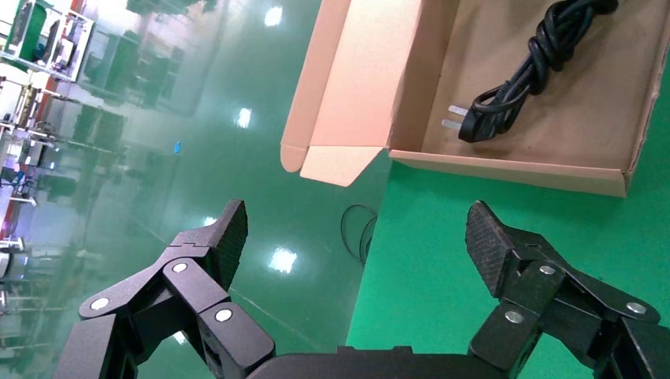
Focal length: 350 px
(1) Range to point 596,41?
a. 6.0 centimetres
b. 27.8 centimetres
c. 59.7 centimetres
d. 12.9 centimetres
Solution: b
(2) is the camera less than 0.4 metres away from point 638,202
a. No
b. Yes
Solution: b
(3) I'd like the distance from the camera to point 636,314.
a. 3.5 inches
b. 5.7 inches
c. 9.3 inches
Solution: a
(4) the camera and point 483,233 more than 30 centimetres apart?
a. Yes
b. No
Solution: b
